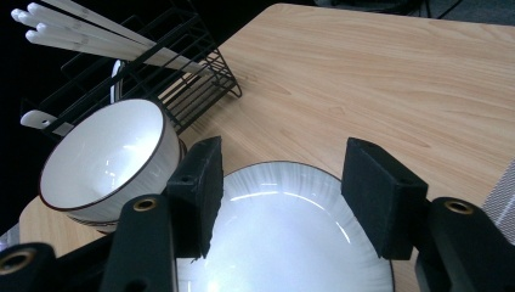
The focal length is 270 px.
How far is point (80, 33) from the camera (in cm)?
21.5
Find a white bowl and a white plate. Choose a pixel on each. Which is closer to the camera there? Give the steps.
White bowl: at (113, 161), depth: about 25.7 cm
White plate: at (292, 246), depth: about 22.0 cm
Comparison: 22.0 < 25.7
Closer: white plate
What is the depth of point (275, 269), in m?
0.214
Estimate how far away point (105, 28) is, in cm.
23.9
